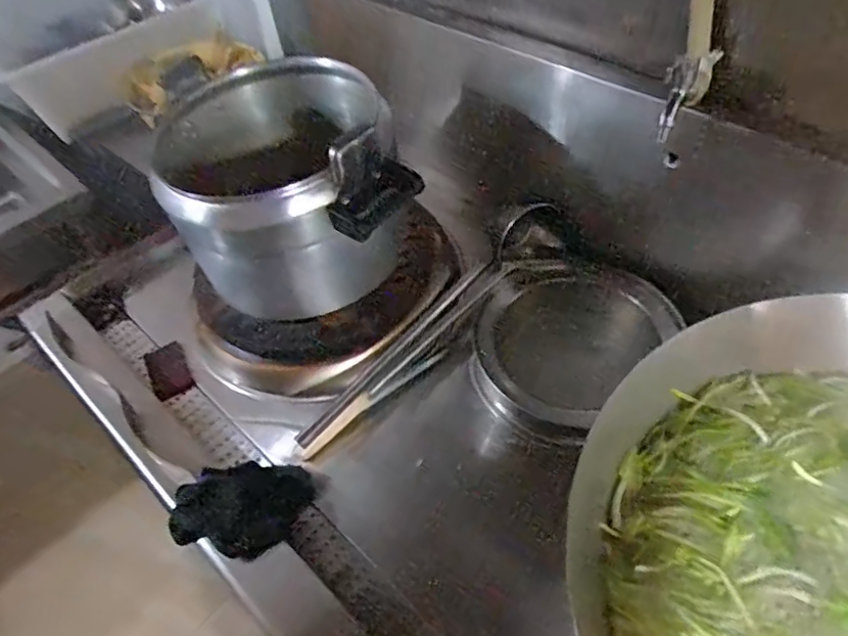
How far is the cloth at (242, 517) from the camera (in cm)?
75.7
